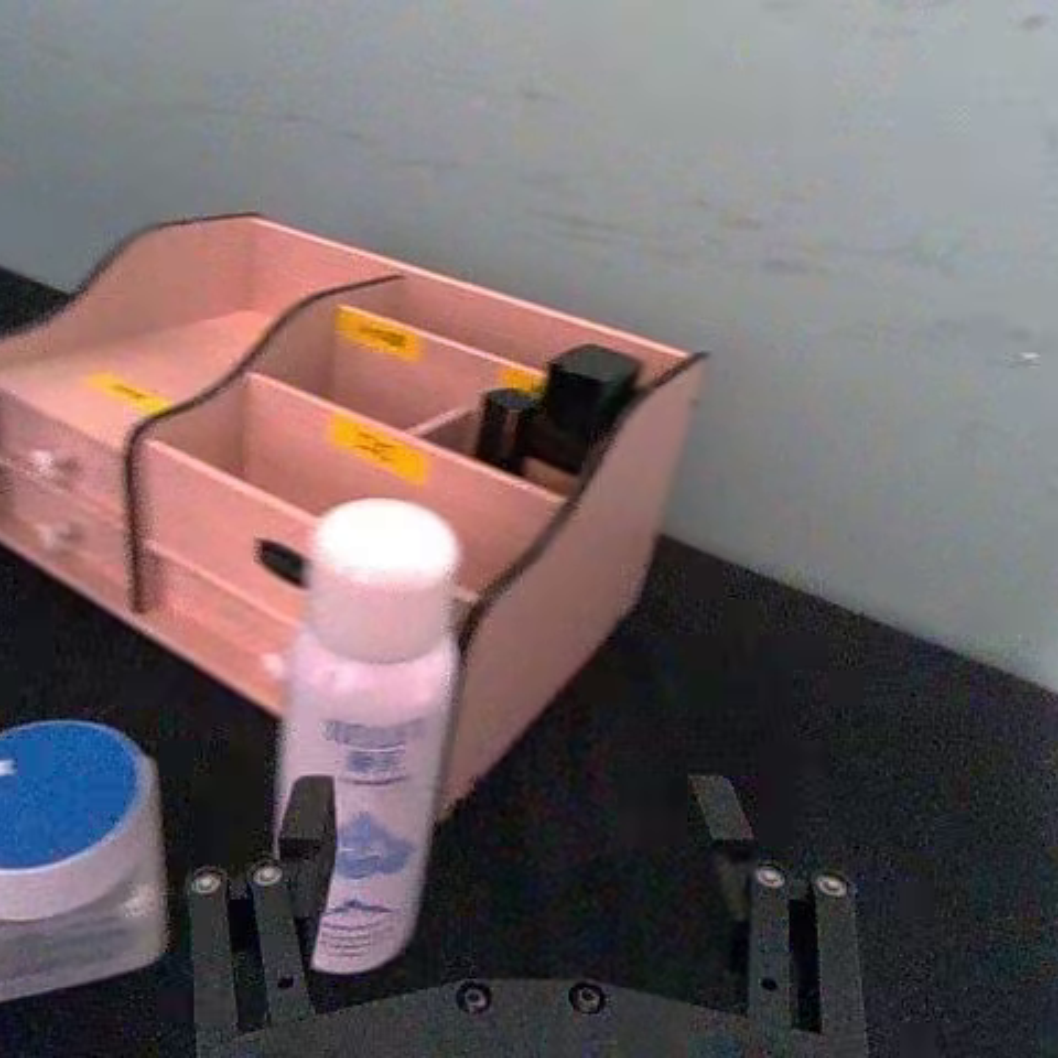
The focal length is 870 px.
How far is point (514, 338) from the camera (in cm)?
43.0
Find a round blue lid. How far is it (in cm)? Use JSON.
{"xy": [38, 792], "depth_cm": 23.7}
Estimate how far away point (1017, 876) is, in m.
0.333
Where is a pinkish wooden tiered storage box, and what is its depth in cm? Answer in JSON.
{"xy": [247, 373], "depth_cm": 37.8}
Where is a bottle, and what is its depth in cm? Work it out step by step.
Pixel: (371, 673)
Edges: (283, 726), (443, 747)
Size in pixels = √((443 − 283)² + (747 − 726)²) = 161 px
Real size ≈ 4.1 cm
Distance from the camera = focal length × real size ÷ size in pixels = 870 × 4.1 ÷ 161 = 22.2 cm
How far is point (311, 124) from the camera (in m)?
0.560
